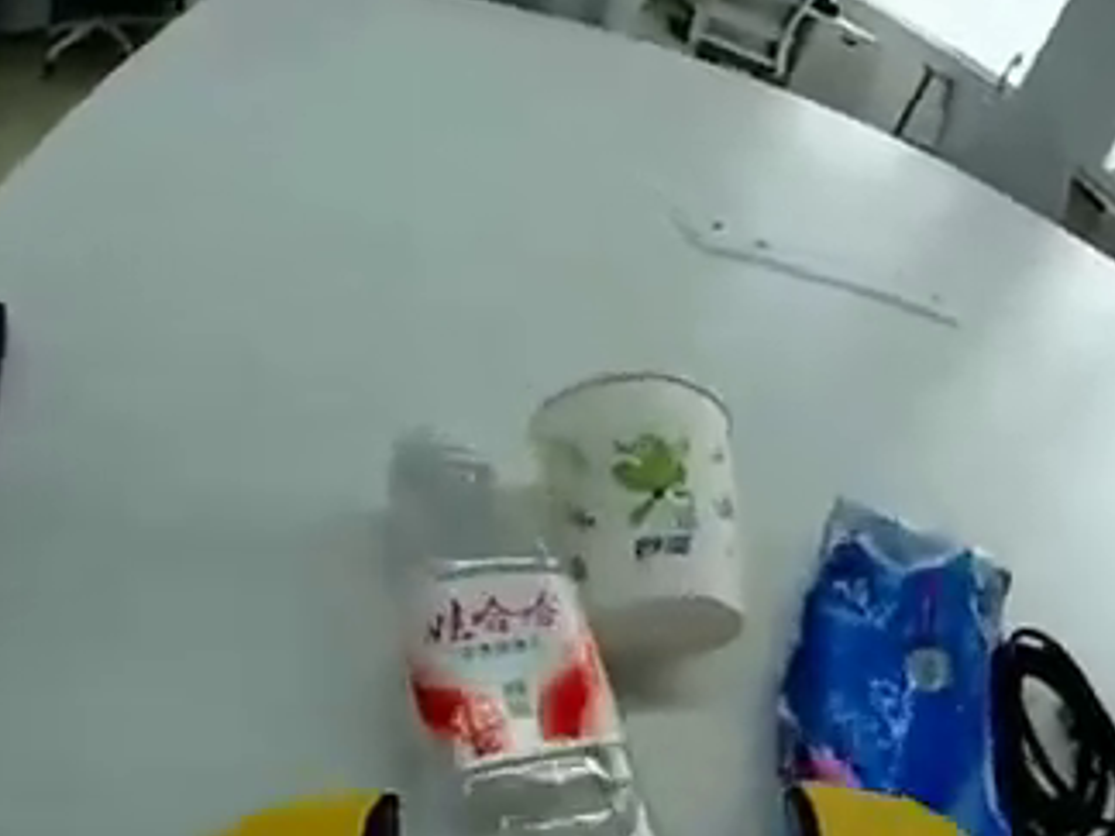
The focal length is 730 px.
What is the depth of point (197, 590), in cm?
20.1
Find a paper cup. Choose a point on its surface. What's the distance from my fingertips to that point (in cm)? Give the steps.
Where the fingertips would meet: pixel (577, 760), depth: about 12.4 cm
Paper cup: pixel (641, 507), depth: about 21.3 cm
Forward = object depth - fingertip depth = 21.3 - 12.4 = 8.9 cm
Right of the fingertips: about 1.7 cm
Down from the fingertips: about -4.3 cm
Straight-line distance = sqrt(forward^2 + right^2 + down^2) = sqrt(8.9^2 + 1.7^2 + (-4.3)^2) = 10.0 cm
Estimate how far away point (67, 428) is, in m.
0.216
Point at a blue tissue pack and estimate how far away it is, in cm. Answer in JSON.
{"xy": [893, 669], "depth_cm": 24.4}
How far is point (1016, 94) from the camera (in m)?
2.556
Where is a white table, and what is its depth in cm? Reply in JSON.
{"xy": [297, 245], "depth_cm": 32.8}
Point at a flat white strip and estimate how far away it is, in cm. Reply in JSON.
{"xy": [820, 266], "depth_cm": 51.8}
